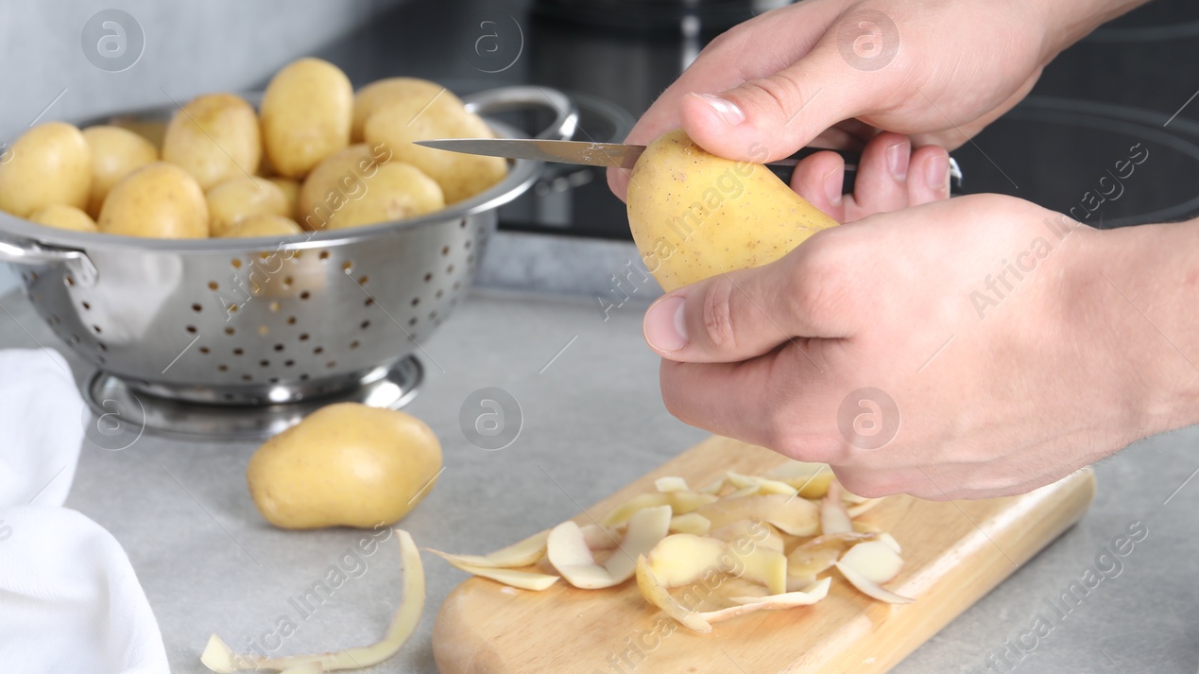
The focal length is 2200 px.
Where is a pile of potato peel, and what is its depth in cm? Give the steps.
Location: (712, 544)
Endpoints: (436, 553), (889, 535)
Apparent span = √((889 - 436)² + (553 - 535)²) = 453 px
True span ≈ 16.9 cm
Distance from the camera = focal length × true span / apparent span = 2200 × 16.9 / 453 = 82.1 cm
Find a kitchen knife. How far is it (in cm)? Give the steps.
Location: (602, 152)
Endpoints: (416, 144), (960, 171)
Apparent span = √((960 - 416)² + (171 - 144)²) = 545 px
True span ≈ 20.3 cm
Distance from the camera = focal length × true span / apparent span = 2200 × 20.3 / 545 = 81.9 cm
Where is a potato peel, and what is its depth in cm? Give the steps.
Location: (352, 655)
Endpoints: (214, 670), (423, 596)
Apparent span = √((423 - 214)² + (670 - 596)²) = 222 px
True span ≈ 8.1 cm
Distance from the camera = focal length × true span / apparent span = 2200 × 8.1 / 222 = 80.3 cm
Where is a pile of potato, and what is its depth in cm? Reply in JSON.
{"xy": [256, 164], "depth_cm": 99.2}
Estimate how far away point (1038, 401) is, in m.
0.714
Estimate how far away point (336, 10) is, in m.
1.426
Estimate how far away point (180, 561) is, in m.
0.856
